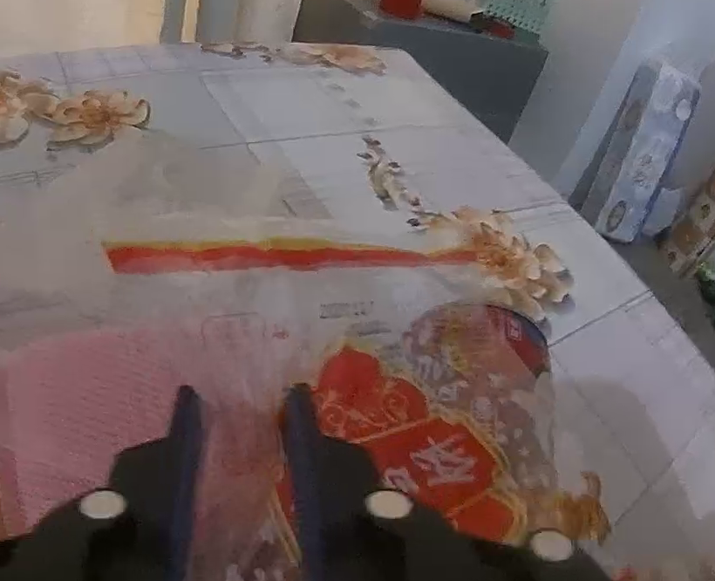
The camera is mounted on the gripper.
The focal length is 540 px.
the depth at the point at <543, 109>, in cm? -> 128.2 centimeters, roughly.
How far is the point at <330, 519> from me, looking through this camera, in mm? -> It's 82 millimeters away.
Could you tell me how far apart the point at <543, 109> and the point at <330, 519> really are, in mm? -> I get 1392 millimeters.
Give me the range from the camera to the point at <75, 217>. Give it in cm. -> The camera is 21.9 centimeters from the point at <75, 217>.
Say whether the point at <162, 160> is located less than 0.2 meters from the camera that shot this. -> No
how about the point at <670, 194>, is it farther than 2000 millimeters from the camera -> No
